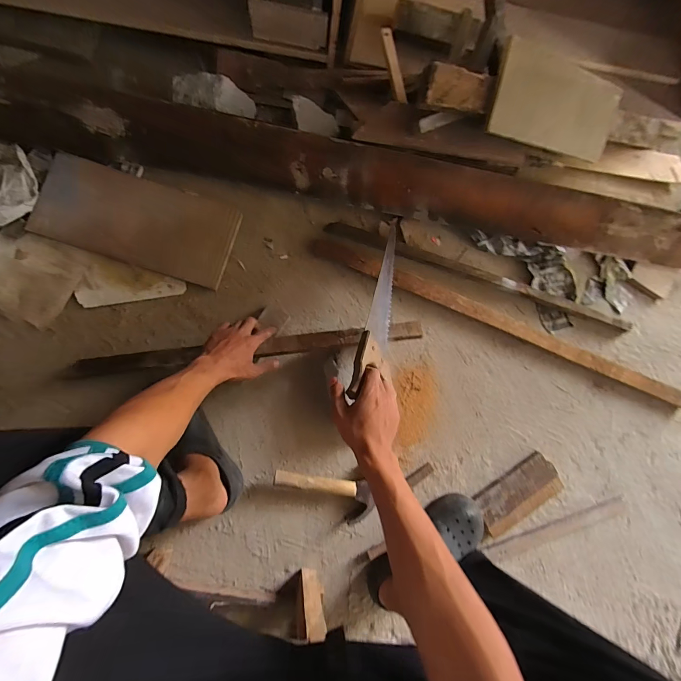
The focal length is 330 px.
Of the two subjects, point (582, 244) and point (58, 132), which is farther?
point (582, 244)

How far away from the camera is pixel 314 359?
0.70 meters

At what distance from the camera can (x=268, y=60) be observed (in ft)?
2.28

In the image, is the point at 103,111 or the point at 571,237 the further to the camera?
the point at 571,237

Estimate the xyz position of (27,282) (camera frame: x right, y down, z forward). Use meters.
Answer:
(-0.614, -0.113, 0.640)

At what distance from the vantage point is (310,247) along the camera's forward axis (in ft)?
2.40

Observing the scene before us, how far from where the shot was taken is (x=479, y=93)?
601mm

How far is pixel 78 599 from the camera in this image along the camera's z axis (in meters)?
0.21

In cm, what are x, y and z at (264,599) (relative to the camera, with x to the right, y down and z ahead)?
(-14.4, 49.4, 62.2)

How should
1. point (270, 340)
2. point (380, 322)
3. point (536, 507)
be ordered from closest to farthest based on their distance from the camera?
1. point (380, 322)
2. point (270, 340)
3. point (536, 507)

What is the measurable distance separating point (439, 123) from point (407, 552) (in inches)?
29.63

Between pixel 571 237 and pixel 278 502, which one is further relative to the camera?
pixel 571 237

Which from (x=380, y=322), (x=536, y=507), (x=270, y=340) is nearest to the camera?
(x=380, y=322)

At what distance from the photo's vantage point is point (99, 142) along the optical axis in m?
0.65

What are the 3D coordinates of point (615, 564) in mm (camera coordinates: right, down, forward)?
(646, 527, 767)

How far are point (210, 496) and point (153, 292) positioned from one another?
1.361 feet

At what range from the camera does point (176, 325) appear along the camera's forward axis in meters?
0.67

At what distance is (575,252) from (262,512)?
0.94m

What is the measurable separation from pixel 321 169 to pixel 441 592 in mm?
713

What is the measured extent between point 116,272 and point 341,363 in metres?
0.49

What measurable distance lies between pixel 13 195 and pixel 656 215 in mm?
1325

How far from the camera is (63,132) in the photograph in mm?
636

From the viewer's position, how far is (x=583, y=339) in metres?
0.80
